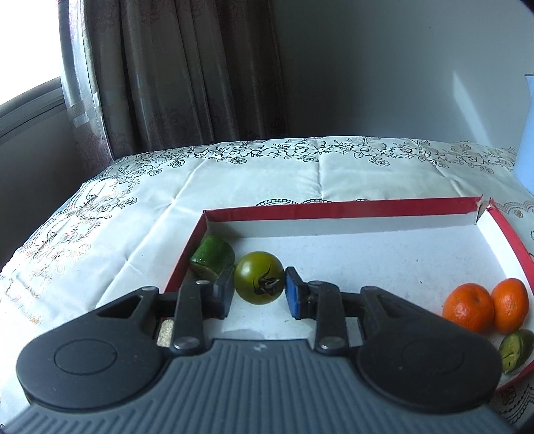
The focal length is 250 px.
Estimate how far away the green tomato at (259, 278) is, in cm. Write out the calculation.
Real size ~ 3.3 cm
Opposite edges: (259, 251), (259, 304)
Size in the image = 304 - 251 = 53 px
Depth = focal length * real size / size in the image = 250 * 3.3 / 53 = 15.6 cm
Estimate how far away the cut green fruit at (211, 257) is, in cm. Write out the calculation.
Real size ~ 3.8 cm
Opposite edges: (195, 274), (227, 242)
Size in the image = sqrt((227 - 195)**2 + (274 - 242)**2) = 45 px
Depth = focal length * real size / size in the image = 250 * 3.8 / 45 = 21.1 cm
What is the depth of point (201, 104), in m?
0.752
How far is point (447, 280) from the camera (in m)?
0.169
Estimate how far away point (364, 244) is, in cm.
22.3
